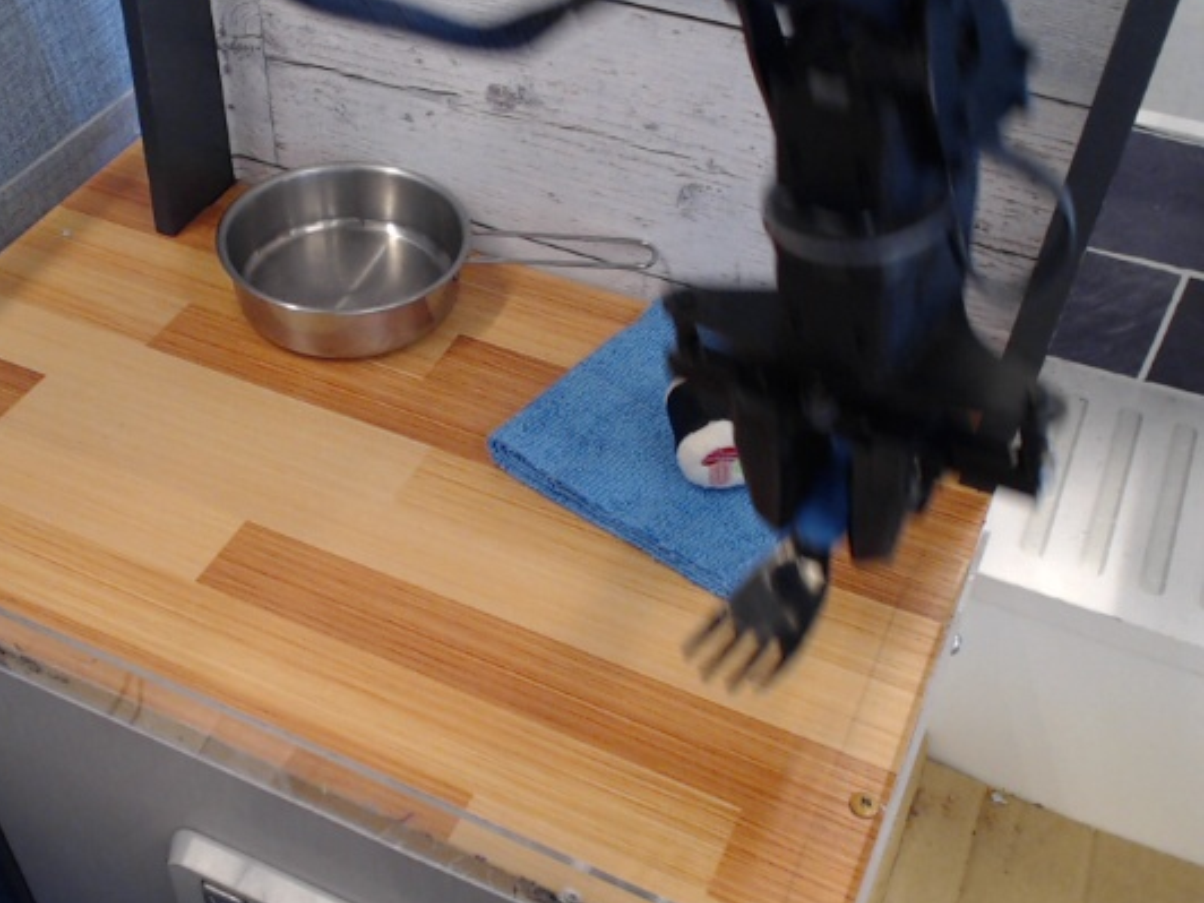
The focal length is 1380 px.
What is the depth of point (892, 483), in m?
0.338
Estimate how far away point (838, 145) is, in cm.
28.5
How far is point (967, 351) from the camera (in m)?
0.329
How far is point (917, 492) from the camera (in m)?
0.337
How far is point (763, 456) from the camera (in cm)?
36.3
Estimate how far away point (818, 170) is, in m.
0.293
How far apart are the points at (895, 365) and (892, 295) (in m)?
0.024
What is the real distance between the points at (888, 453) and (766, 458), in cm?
3.8
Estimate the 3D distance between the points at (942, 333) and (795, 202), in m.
0.059
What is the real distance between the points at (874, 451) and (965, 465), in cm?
2.1
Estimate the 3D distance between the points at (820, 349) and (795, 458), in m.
0.049
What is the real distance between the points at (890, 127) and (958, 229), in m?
0.062
